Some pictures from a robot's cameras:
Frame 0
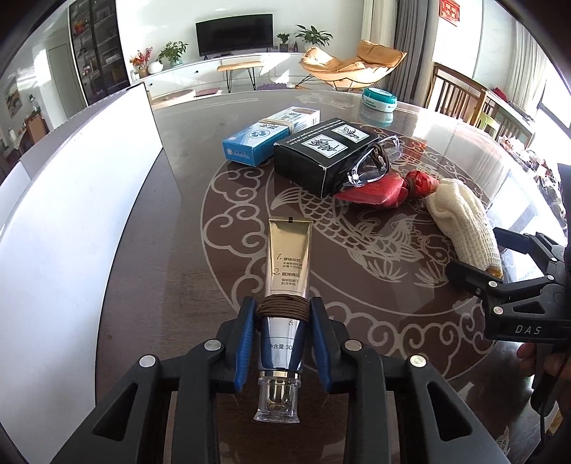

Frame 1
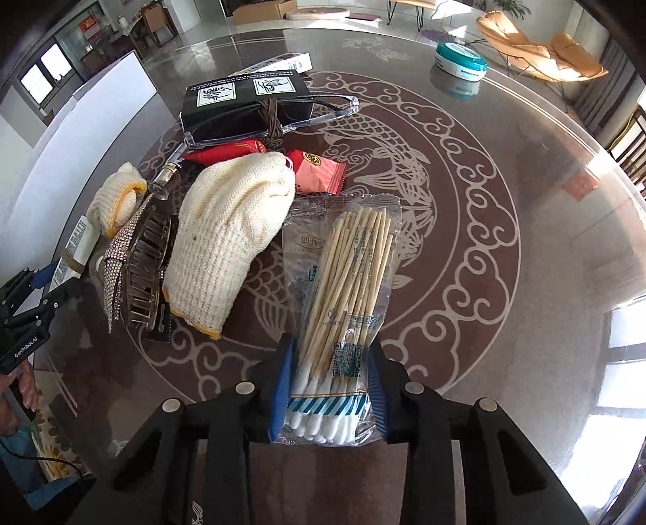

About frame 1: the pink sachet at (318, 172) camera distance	147 millimeters
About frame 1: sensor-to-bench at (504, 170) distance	167 millimeters
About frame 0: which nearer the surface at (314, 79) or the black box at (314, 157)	The black box at (314, 157)
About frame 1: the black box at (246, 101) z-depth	143 millimeters
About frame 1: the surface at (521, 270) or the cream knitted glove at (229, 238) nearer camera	The cream knitted glove at (229, 238)
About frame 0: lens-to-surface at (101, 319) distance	119 millimeters
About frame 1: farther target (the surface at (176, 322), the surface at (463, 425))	The surface at (176, 322)
